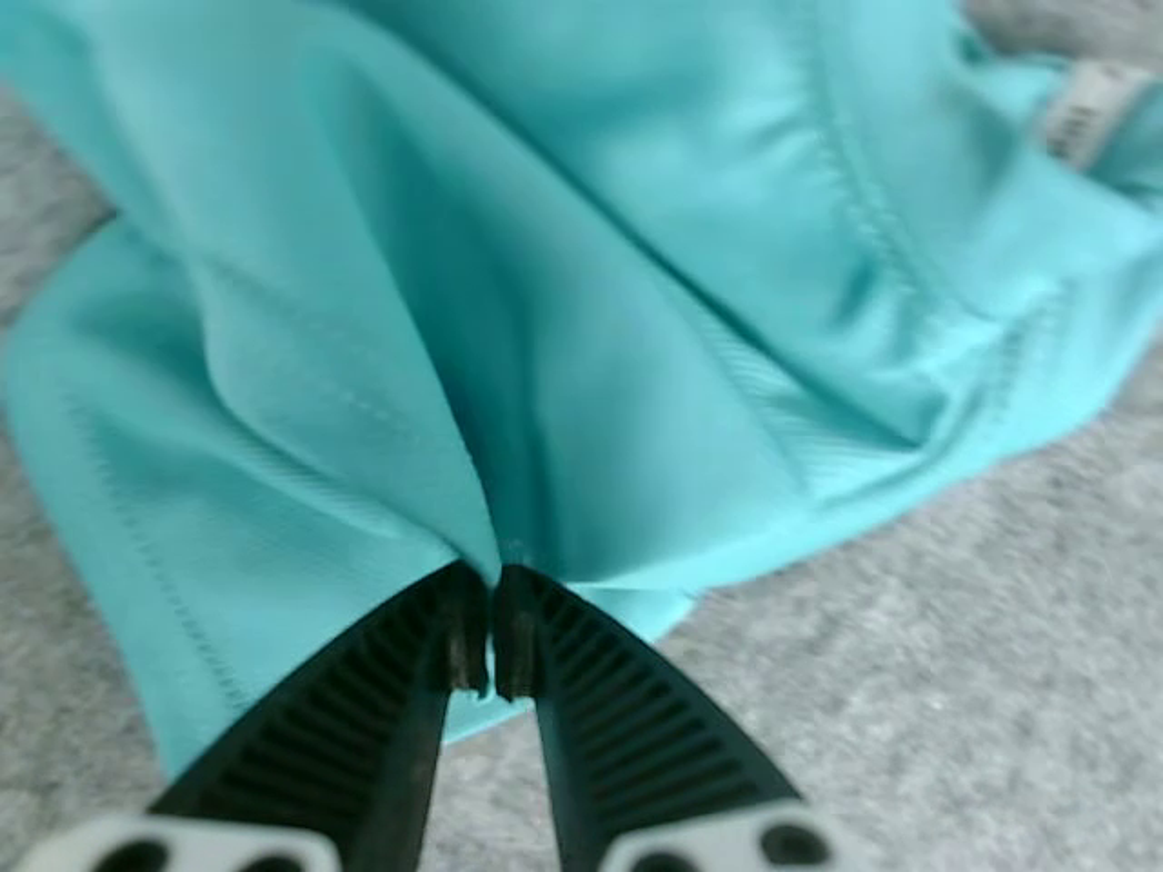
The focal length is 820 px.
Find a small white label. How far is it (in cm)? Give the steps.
Pixel: (1103, 89)
Edges: (1065, 87), (1117, 125)
Span in the image = √((1117 − 1065)² + (125 − 87)²) = 64 px
Actual span ≈ 1.2 cm
Distance from the camera = focal length × actual span ÷ span in the image = 820 × 1.2 ÷ 64 = 15.4 cm
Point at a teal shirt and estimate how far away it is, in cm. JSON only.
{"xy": [631, 300], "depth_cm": 13.5}
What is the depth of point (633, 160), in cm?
13.8
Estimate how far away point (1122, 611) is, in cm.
15.9
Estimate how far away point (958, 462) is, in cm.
14.2
